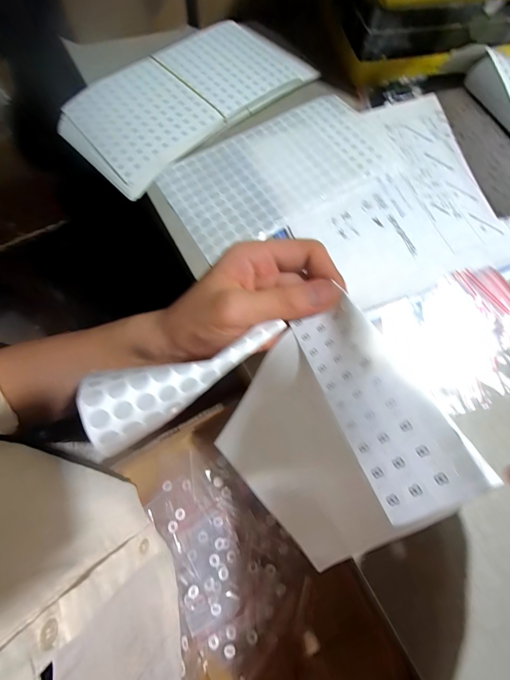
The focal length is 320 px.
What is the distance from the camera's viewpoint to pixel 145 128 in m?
0.305

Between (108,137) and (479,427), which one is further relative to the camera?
(108,137)

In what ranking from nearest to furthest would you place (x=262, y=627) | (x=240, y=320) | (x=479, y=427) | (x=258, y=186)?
(x=240, y=320) < (x=479, y=427) < (x=258, y=186) < (x=262, y=627)

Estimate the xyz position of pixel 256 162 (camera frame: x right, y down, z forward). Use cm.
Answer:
(0.1, -18.1, 31.2)

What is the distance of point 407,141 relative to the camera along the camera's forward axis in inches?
12.89

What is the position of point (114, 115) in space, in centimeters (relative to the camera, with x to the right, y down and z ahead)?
(-14.6, -23.4, 31.0)

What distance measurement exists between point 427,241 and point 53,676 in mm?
403

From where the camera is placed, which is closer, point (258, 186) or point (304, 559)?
point (258, 186)

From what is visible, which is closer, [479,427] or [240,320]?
[240,320]

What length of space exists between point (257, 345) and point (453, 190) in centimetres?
27.2

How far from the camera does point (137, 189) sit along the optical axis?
301 mm

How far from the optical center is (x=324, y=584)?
338mm

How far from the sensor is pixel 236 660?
32.8 cm

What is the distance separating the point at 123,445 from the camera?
0.768 feet

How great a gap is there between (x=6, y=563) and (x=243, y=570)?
218 mm

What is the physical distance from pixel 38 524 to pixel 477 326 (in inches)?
14.06

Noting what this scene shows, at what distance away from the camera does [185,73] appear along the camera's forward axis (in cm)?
32.8

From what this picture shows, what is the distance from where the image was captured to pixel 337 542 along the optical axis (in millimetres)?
237

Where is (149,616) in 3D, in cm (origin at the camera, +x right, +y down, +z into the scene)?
(-8.2, 21.1, 26.3)

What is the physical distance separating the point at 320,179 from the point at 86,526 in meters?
0.357

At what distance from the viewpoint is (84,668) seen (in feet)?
0.687

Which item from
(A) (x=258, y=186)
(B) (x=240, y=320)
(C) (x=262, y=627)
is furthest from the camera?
(C) (x=262, y=627)

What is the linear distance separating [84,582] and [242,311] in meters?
0.210
